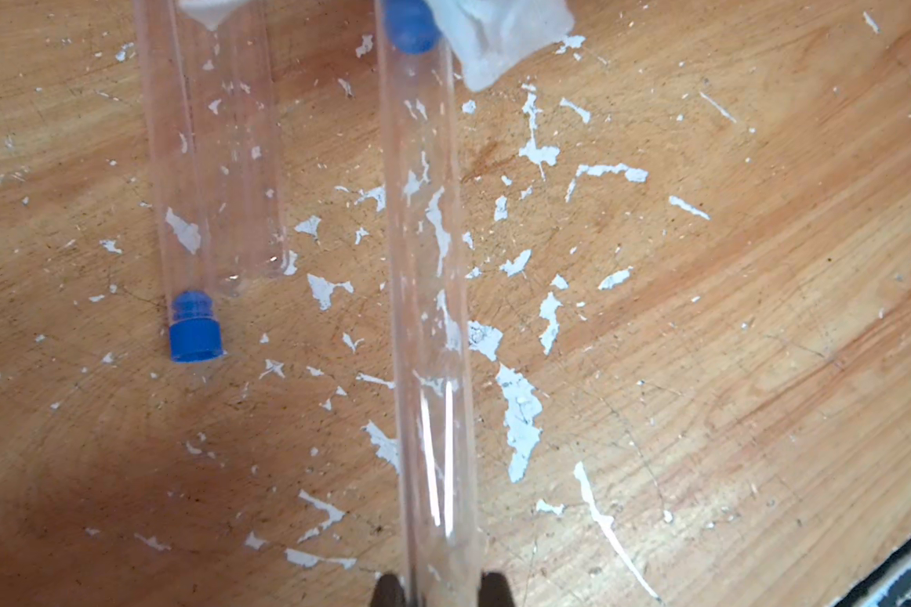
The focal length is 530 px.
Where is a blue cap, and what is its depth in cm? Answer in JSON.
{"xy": [195, 341], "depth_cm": 17.4}
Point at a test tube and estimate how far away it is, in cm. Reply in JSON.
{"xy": [179, 193], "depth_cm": 19.2}
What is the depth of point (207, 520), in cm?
17.3
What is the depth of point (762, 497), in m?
0.202
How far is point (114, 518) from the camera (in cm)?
17.0
